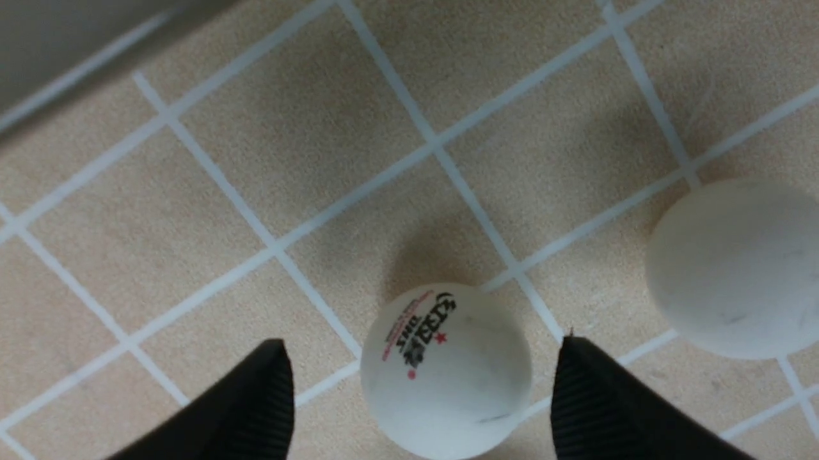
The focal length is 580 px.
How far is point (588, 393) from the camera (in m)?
0.10
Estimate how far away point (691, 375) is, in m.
0.16
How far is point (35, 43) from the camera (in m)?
0.13
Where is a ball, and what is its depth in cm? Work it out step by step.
Pixel: (445, 353)
Edges: (360, 371), (532, 371)
Size in pixels = 532 - 360 = 172 px
Real size ≈ 3.7 cm
Distance = focal length * real size / size in pixels = 580 * 3.7 / 172 = 12.5 cm
